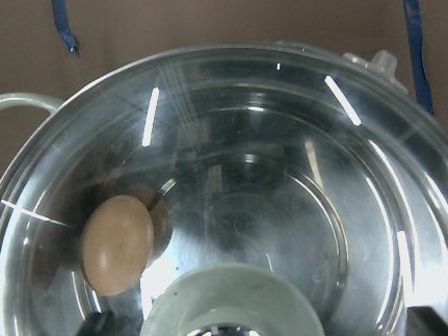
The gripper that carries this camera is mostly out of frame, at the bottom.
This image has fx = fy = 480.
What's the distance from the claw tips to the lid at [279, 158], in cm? 14.6cm
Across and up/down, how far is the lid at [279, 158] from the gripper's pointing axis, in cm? right 2.3cm, then up 3.8cm
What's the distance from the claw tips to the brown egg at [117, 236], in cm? 13.7cm
